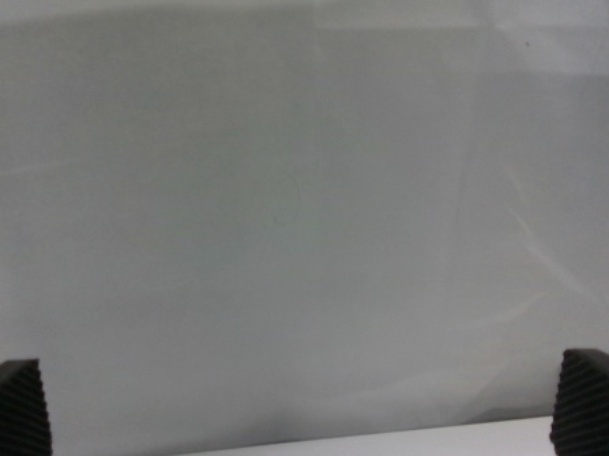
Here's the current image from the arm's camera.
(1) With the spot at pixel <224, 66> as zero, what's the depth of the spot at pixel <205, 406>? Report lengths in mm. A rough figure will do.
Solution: 90 millimeters
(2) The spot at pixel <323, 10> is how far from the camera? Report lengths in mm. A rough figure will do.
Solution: 553 millimeters
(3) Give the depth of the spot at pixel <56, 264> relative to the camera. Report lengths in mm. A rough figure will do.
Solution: 585 millimeters
